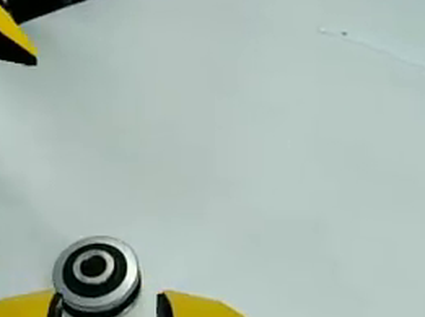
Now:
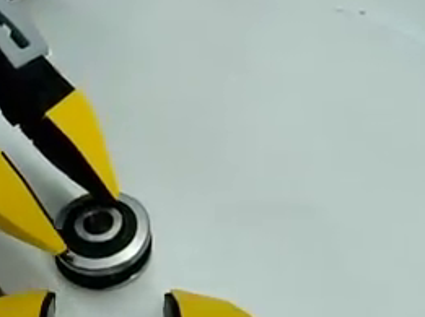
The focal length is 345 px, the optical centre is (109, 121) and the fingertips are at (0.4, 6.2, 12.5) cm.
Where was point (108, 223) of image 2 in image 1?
[102, 266]
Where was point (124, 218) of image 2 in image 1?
[116, 261]
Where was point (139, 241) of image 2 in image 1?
[130, 279]
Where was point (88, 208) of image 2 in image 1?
[84, 252]
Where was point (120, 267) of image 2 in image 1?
[114, 303]
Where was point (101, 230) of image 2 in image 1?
[96, 272]
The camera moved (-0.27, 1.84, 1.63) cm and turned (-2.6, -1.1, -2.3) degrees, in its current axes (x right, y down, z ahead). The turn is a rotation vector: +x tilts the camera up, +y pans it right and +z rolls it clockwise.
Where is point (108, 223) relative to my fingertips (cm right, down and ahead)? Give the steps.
In image 1: (102, 266)
Lens distortion: too large to triangulate
Estimated depth ≈ 14.0 cm
Right of the camera ≈ -0.1 cm
Down from the camera ≈ 4.3 cm
From the fingertips = (right, down, depth) - fingertips = (-0.1, 4.3, 14.0) - (0.4, 6.2, 12.5) = (-0.5, -1.9, 1.5) cm
Between the fingers? no
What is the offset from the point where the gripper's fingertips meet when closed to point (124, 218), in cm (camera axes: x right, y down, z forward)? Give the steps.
In image 1: (116, 261)
Lens distortion: too large to triangulate
Estimated depth ≈ 14.0 cm
Right of the camera = (x - centre x) · depth / focal length = (124 - 109) · 14.0 / 345 = 0.6 cm
Down from the camera = (y - centre y) · depth / focal length = (218 - 121) · 14.0 / 345 = 3.9 cm
From the fingertips = (right, down, depth) - fingertips = (0.6, 3.9, 14.0) - (0.4, 6.2, 12.5) = (0.2, -2.3, 1.5) cm
Between the fingers? no
